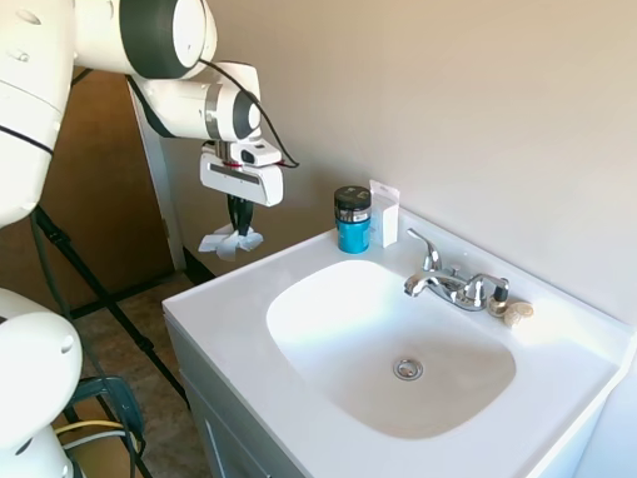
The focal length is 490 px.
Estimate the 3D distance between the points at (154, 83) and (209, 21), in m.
0.18
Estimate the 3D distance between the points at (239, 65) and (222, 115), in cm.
12.4
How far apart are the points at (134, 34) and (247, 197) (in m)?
0.56
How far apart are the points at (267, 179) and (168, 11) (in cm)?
50.9
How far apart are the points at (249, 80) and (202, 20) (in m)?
0.44
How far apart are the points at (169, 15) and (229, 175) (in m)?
0.57
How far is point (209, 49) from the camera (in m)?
0.63
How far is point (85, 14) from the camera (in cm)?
41.6
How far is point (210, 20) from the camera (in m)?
0.61
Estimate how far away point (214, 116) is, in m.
0.81
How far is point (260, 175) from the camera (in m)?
0.93
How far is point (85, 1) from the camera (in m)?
0.41
